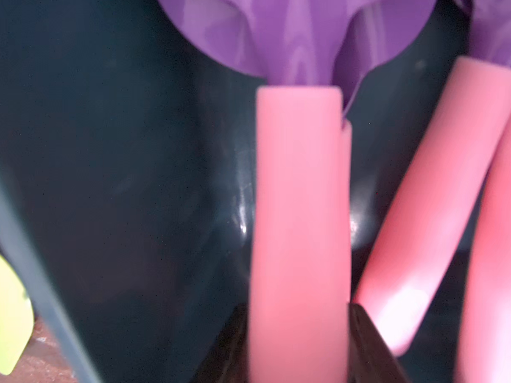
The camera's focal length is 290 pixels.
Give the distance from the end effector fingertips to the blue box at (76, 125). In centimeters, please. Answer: 8.1
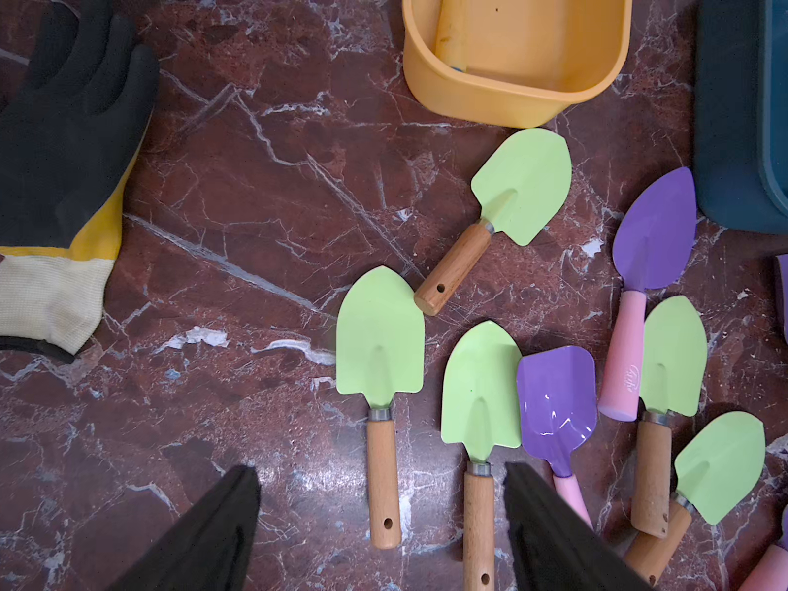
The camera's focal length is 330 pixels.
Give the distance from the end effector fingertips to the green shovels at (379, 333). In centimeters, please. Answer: 17.7
